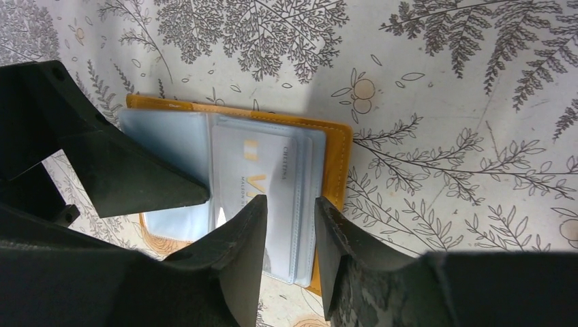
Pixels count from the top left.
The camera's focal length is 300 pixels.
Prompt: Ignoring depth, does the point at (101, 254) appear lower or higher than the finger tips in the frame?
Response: lower

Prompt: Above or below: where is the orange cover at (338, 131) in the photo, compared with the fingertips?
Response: above

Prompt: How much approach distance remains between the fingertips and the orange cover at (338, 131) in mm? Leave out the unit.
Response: 28

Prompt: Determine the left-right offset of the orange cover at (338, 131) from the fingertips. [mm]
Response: right 24

